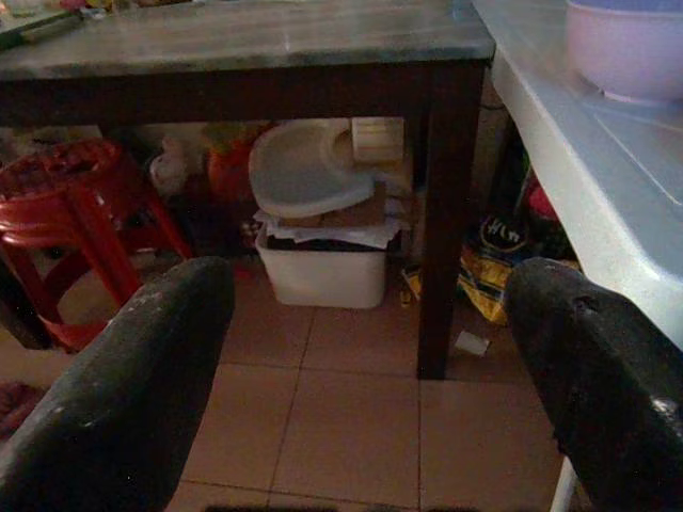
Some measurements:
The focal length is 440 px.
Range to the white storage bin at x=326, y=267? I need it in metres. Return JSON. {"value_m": 1.016}
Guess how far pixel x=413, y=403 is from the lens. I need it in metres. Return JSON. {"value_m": 0.906}
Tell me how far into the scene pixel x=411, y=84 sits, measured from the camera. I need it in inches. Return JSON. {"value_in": 20.9}
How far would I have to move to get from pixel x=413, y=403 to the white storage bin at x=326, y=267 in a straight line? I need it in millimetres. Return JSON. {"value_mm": 353}
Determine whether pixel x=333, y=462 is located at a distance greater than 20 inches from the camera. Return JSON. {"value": true}
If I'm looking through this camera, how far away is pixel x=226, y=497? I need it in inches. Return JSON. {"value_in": 31.6}
